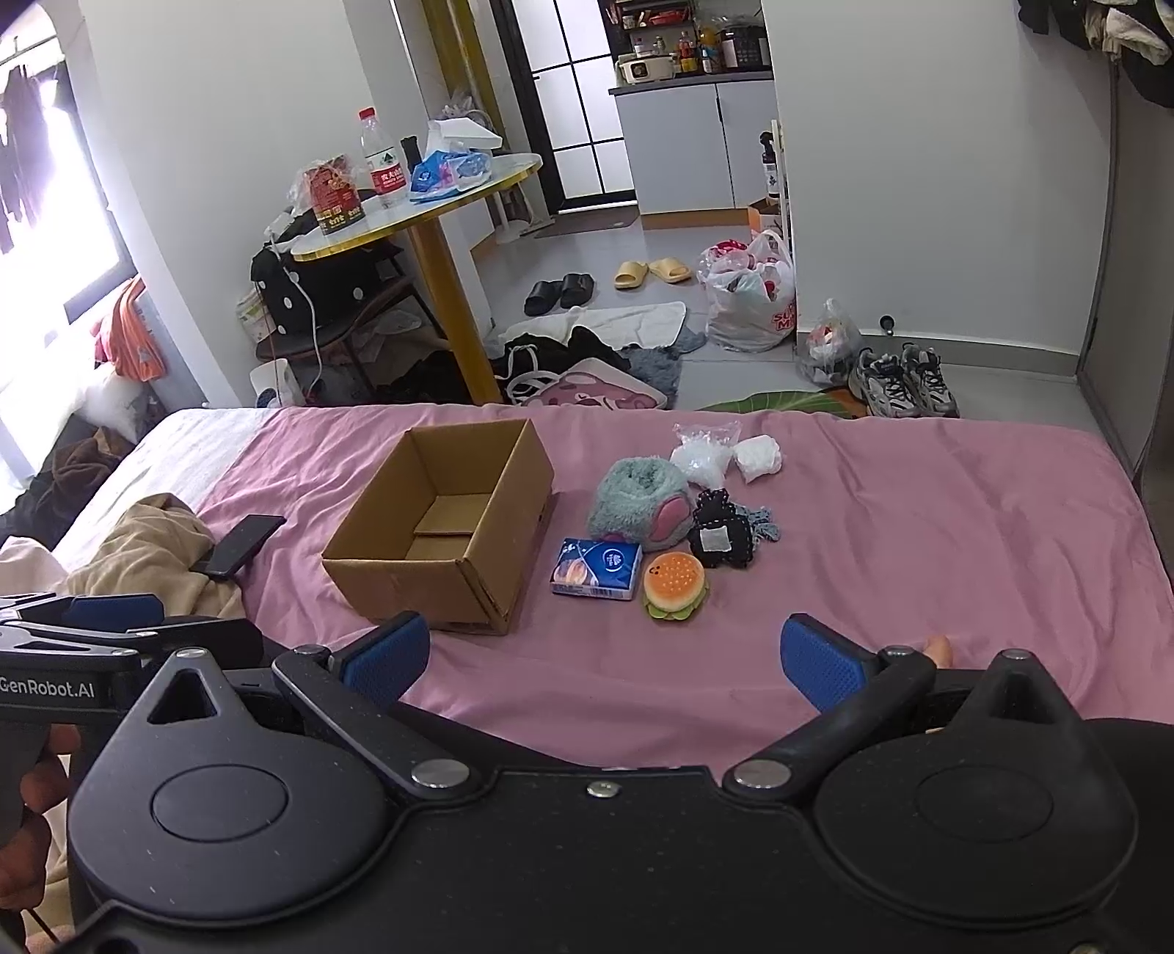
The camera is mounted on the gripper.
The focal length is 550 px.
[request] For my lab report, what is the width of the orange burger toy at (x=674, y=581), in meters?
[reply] 0.05 meters
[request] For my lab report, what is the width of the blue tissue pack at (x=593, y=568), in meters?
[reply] 0.07 meters
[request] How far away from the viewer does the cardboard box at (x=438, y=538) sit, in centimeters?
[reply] 54 centimeters
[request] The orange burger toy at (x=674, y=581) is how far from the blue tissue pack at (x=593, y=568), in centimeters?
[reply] 7 centimeters
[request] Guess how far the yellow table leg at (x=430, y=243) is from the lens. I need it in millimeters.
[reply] 1019 millimeters
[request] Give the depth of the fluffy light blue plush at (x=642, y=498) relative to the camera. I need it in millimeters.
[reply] 452 millimeters
